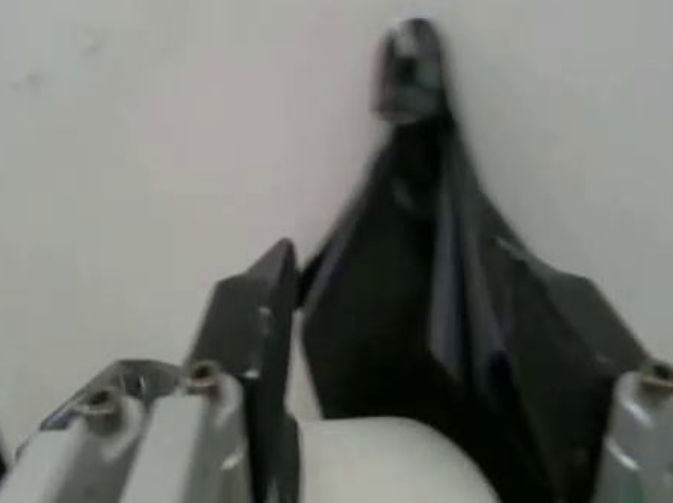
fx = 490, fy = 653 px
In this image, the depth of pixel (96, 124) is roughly 22 inches.
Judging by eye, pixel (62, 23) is 21 inches from the camera.
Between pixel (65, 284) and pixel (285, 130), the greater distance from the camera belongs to pixel (65, 284).
